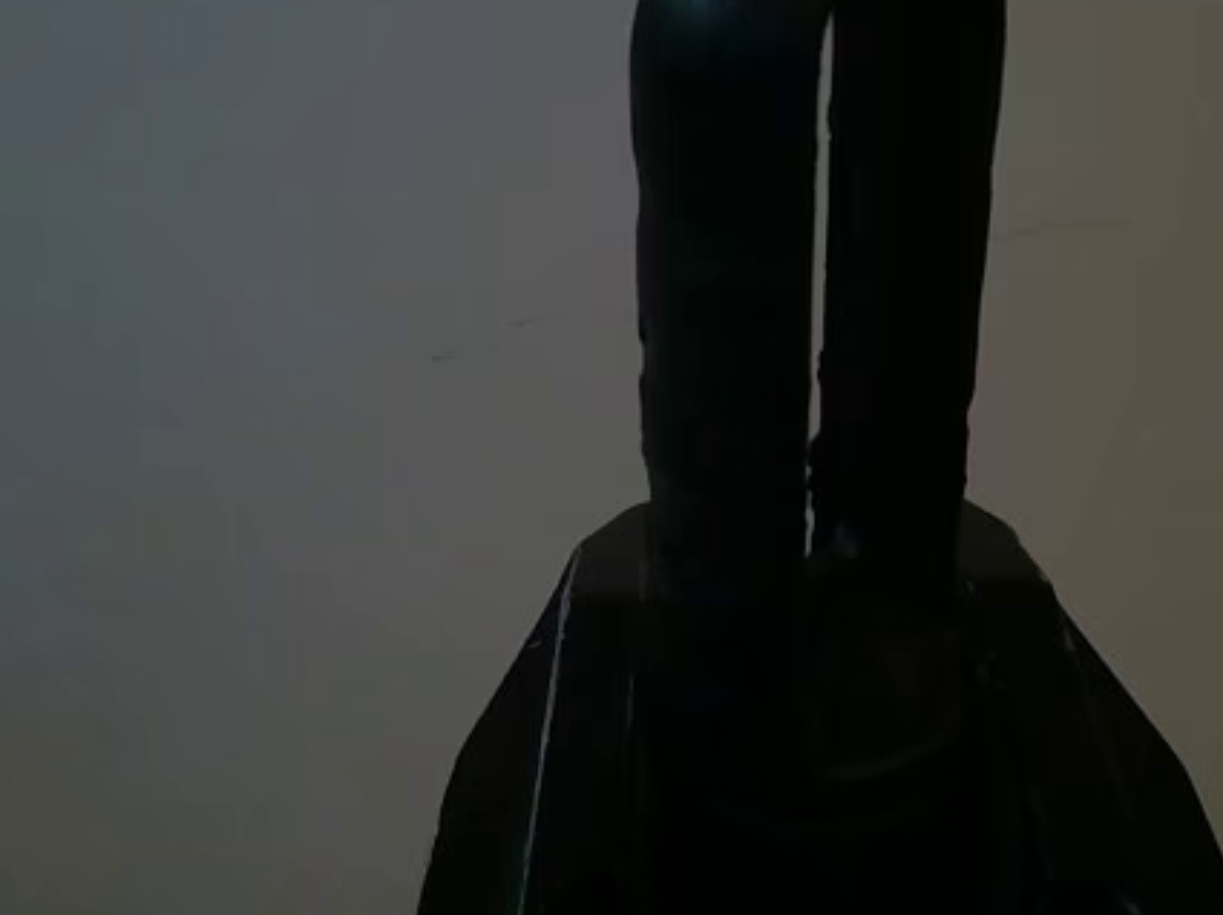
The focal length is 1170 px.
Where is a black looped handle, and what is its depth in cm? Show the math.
Location: (910, 263)
Opposite edges: (640, 231), (985, 231)
Span in pixels = 985 - 640 = 345 px
Actual span: about 2.0 cm
Depth = focal length * actual span / span in pixels = 1170 * 2.0 / 345 = 6.8 cm
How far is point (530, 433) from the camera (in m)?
0.343
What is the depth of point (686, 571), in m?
0.069
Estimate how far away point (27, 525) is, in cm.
37.2
